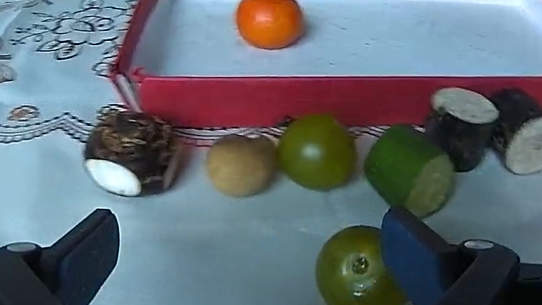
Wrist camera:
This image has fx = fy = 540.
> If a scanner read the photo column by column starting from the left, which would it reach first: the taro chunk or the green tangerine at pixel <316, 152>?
the taro chunk
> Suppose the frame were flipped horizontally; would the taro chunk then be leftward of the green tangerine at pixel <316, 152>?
no
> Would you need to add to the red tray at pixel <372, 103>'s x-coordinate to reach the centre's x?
no
